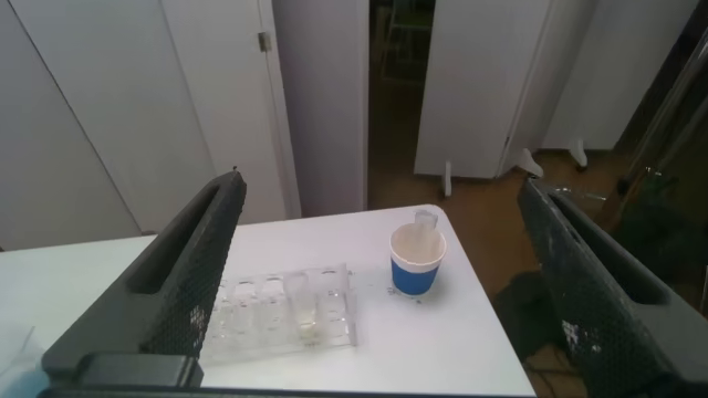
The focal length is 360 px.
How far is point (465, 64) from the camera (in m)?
1.382
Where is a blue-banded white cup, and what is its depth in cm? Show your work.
Location: (418, 244)
Endpoints: (418, 223), (418, 294)
Span in pixels = 294 - 223 = 71 px
True span ≈ 10.1 cm
Distance from the camera = focal length × true span / span in pixels = 360 × 10.1 / 71 = 51.2 cm
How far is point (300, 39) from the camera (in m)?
1.059
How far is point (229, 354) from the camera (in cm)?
46.2
